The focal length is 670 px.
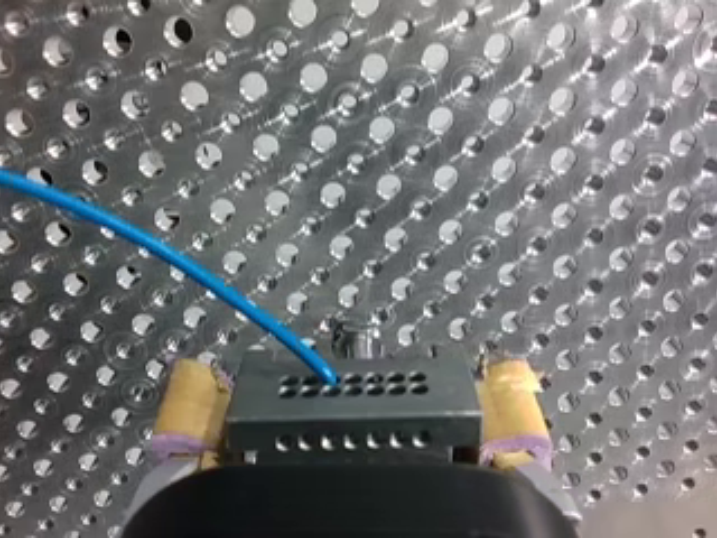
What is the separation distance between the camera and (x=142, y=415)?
27.0 centimetres

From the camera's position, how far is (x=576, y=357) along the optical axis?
266 millimetres

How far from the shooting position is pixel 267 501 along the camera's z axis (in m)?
0.081

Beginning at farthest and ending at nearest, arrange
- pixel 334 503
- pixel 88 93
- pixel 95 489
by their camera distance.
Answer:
pixel 95 489
pixel 88 93
pixel 334 503

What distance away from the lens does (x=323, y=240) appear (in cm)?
24.3

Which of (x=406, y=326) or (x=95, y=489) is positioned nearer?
(x=406, y=326)

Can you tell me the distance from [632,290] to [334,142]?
0.125 meters

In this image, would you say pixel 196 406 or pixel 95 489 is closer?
pixel 196 406

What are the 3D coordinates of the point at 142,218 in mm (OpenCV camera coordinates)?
(-77, -18, 238)

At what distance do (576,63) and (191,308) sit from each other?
15.9 cm

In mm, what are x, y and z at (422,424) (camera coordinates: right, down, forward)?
(10, 25, 108)

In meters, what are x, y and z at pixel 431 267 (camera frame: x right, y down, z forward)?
(0.027, 0.000, 0.248)

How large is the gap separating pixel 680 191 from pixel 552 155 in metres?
0.049

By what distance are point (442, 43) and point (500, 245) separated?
0.241 feet

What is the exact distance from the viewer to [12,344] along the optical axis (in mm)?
257

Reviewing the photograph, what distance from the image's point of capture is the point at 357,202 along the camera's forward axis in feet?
0.780

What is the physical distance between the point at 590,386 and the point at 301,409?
0.194 metres

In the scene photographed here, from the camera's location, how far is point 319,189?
0.235 metres

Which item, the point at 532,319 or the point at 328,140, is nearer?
the point at 328,140

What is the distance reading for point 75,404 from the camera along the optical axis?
0.879 feet

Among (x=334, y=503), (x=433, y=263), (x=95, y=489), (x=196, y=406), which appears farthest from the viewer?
(x=95, y=489)

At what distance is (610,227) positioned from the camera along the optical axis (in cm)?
24.6

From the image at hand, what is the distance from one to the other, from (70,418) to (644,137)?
24.2 centimetres
